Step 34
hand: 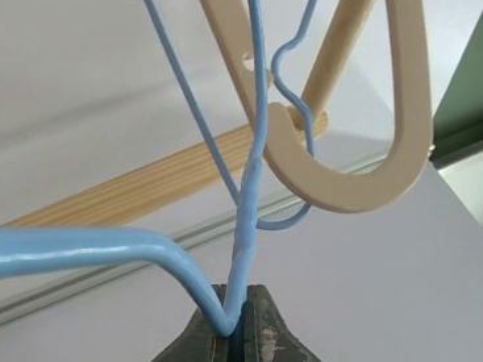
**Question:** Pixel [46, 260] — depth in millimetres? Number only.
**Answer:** 66

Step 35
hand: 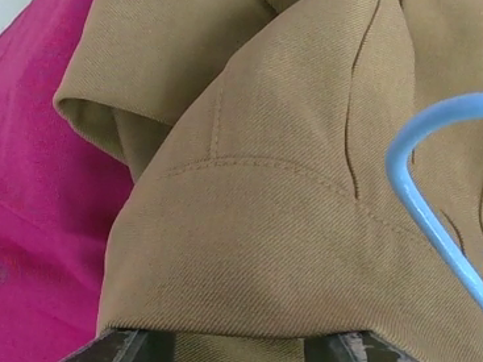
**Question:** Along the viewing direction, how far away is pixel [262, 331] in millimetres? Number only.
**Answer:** 115

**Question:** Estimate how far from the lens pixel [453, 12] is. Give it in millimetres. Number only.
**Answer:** 202

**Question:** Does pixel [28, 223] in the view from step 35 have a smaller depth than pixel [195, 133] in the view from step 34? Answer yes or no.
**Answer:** Yes

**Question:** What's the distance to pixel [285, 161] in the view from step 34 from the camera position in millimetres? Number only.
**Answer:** 226

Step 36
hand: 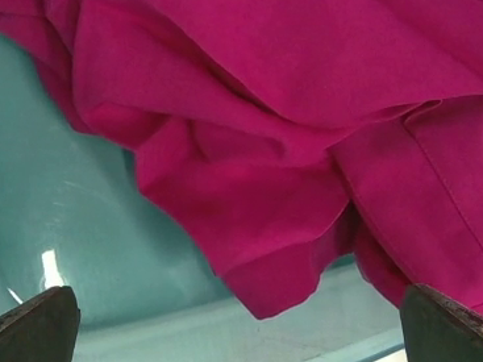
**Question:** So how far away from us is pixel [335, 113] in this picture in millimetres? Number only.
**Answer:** 289

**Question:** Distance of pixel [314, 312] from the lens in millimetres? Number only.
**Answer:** 327

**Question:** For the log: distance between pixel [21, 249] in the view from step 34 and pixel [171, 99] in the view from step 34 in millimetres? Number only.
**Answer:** 642

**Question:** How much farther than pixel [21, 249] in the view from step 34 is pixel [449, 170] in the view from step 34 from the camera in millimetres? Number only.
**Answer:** 1573

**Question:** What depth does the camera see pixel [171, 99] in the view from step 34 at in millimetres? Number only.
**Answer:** 694

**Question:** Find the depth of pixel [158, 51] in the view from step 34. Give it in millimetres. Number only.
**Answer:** 630

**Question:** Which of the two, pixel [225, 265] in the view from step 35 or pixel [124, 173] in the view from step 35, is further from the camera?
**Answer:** pixel [124, 173] in the view from step 35

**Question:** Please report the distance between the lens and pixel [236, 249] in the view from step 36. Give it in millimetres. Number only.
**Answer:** 296

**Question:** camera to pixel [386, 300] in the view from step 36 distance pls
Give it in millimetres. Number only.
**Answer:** 334

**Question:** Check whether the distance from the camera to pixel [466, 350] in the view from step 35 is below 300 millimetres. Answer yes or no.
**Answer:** Yes

